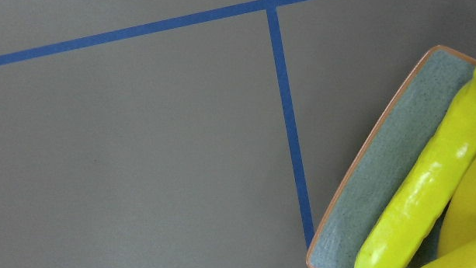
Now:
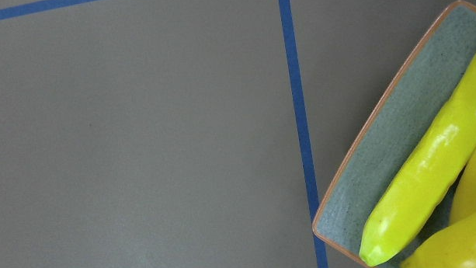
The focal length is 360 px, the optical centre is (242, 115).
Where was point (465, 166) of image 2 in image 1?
[449, 201]
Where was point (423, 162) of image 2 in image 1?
[410, 197]
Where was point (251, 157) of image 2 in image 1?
[248, 189]
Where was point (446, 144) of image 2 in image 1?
[431, 180]
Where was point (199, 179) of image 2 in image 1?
[199, 210]
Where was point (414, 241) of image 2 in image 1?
out of view
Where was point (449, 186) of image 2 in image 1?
[436, 220]
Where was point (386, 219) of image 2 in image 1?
[376, 252]
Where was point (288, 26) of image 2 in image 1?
[281, 64]
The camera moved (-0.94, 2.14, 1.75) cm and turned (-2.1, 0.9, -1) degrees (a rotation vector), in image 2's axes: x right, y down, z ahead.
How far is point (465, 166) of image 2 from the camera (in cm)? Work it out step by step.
Match in image 1: (449, 201)
Lens distortion: small
Without the rotation = (449, 201) rotated by (2.1, -0.9, 1) degrees = (439, 190)
Shift in x = 439 - 465 = -26 px
Pixels from centre = 439 - 242 = 197 px
Depth = (focal length * move right - pixels from centre * move ahead) / shift = (360 * (-0.94) - 197 * 1.75) / (-26) = (-338.4 - 344.75) / (-26) = -683.15 / (-26) = 26.3 cm
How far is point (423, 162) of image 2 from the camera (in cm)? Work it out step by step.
Match in image 1: (410, 197)
Lens distortion: small
Without the rotation = (410, 197) rotated by (2.1, -0.9, 1) degrees = (401, 186)
Shift in y = 186 - 162 = 24 px
Pixels from centre = 186 - 115 = 71 px
Depth = (focal length * move down - pixels from centre * move ahead) / shift = (360 * 2.14 - 71 * 1.75) / 24 = (770.4 - 124.25) / 24 = 646.15 / 24 = 26.9 cm
